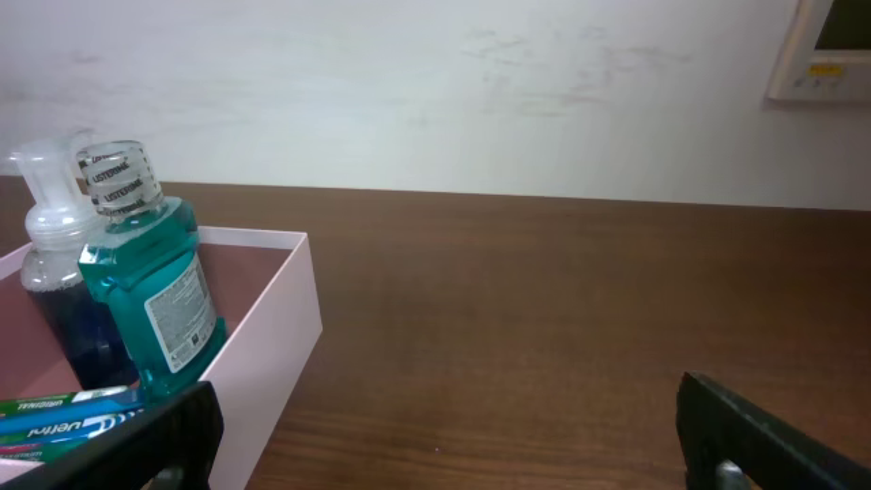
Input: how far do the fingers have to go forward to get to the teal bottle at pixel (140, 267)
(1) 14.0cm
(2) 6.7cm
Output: (1) 14.0cm
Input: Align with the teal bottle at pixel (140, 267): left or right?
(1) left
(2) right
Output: (1) left
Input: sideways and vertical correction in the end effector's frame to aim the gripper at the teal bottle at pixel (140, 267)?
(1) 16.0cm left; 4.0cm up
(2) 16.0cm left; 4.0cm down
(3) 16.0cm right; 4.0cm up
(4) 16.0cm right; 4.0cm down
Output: (2) 16.0cm left; 4.0cm down
